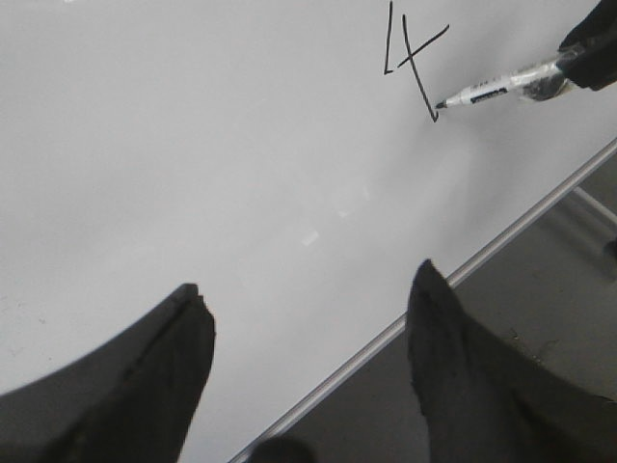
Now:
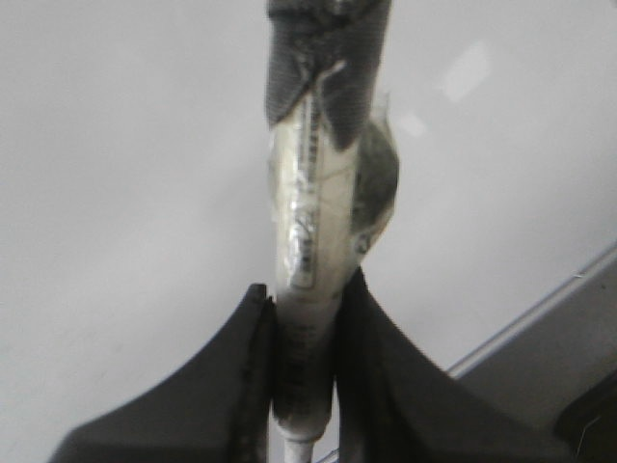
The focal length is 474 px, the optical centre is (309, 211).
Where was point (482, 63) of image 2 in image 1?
[318, 136]
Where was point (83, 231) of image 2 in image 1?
[31, 213]
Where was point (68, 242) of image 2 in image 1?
[17, 221]
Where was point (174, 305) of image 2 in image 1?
[87, 292]
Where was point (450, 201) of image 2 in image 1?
[302, 230]
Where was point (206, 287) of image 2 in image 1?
[116, 278]
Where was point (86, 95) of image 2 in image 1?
[61, 112]
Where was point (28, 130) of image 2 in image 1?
[14, 130]
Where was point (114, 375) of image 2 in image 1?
[19, 359]
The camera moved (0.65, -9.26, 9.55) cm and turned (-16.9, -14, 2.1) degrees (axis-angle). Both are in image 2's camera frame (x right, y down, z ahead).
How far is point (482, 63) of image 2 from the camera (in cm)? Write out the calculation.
Same point in image 1: (318, 136)
Lens distortion: small
With the camera's turn undone = (318, 136) rotated by (16.9, 14, -2.1) degrees = (439, -28)
Parallax in y = -28 - 63 = -91 px
Pixels from centre = -28 - 211 = -239 px
Depth = (focal length * move down - pixels from centre * move ahead) / parallax = (474 * (-9.26) - (-239) * 9.55) / (-91) = (-4389.24 - (-2282.45)) / (-91) = -2106.79 / (-91) = 23.2 cm
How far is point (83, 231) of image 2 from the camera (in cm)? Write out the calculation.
Same point in image 1: (31, 213)
Lens distortion: small
With the camera's turn undone = (31, 213) rotated by (16.9, 14, -2.1) degrees = (161, 84)
Parallax in y = 84 - 231 = -147 px
Pixels from centre = 84 - 211 = -127 px
Depth = (focal length * move down - pixels from centre * move ahead) / parallax = (474 * (-9.26) - (-127) * 9.55) / (-147) = (-4389.24 - (-1212.85)) / (-147) = -3176.39 / (-147) = 21.6 cm
